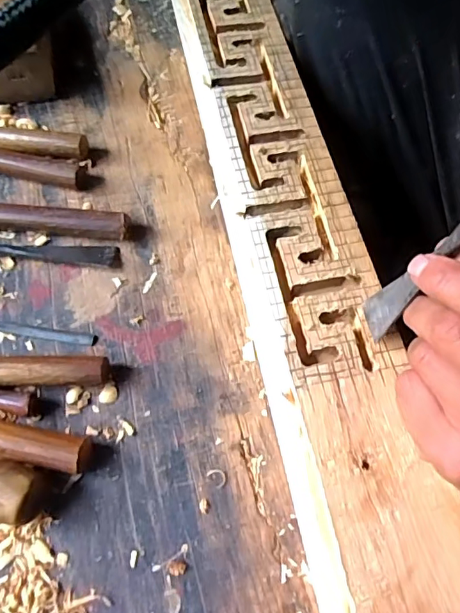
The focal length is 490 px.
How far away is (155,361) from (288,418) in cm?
9.0

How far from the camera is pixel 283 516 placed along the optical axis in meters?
0.273

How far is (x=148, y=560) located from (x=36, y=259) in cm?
19.7

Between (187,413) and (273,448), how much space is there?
0.054m

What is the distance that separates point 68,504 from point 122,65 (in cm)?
34.2

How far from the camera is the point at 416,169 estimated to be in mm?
420

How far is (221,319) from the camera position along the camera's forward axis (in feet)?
1.042

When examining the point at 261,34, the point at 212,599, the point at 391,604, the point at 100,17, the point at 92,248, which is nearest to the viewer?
the point at 391,604

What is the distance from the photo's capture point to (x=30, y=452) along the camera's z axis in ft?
0.884

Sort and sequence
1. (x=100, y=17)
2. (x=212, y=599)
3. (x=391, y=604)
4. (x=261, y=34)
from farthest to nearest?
(x=100, y=17)
(x=261, y=34)
(x=212, y=599)
(x=391, y=604)

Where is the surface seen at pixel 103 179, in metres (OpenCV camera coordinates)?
(-0.094, -0.096, 0.360)

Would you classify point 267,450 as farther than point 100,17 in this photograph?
No

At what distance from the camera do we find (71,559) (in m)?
0.268

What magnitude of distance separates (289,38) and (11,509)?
0.380m

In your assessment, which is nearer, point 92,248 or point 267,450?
point 267,450

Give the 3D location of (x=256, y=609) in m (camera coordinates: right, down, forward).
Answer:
(0.014, 0.152, 0.258)

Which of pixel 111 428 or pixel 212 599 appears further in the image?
pixel 111 428

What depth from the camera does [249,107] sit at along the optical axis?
13.78 inches

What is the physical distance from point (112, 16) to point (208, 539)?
43.7 cm

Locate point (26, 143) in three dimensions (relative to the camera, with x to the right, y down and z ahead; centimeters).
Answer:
(-15.0, -12.2, 35.6)

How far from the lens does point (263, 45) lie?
0.380m

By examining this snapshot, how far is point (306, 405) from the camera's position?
265 millimetres

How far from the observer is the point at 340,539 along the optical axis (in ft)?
0.794
